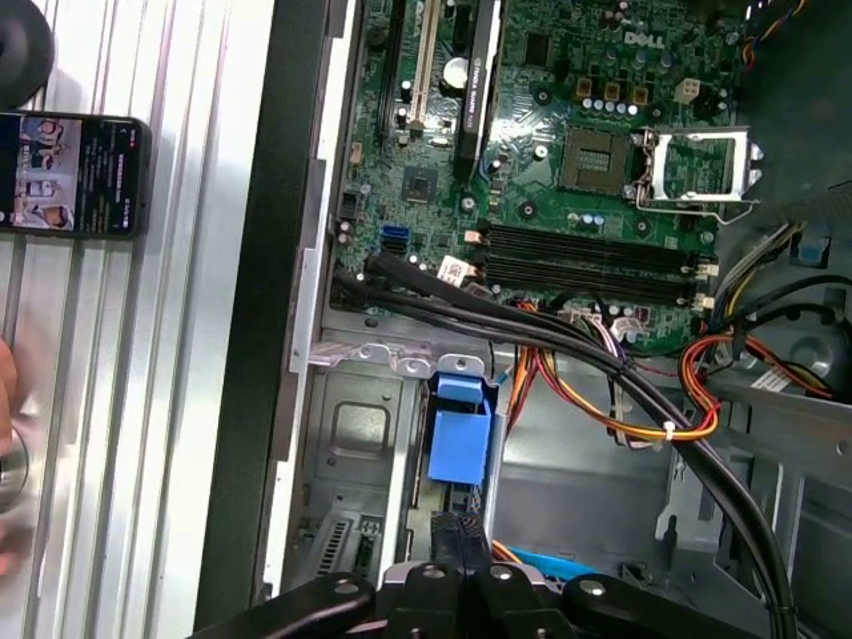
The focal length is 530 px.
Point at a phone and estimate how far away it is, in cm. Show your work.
Pixel: (73, 175)
Edge pixels: (69, 235), (76, 115)
Size in pixels = sqrt((76 - 69)^2 + (235 - 115)^2) = 120 px
True size: about 7.8 cm
Distance = focal length * true size / size in pixels = 530 * 7.8 / 120 = 34.5 cm
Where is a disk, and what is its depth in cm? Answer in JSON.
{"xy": [459, 431], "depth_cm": 19.8}
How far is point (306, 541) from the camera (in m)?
0.305
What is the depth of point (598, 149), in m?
0.337
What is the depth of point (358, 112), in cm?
33.7
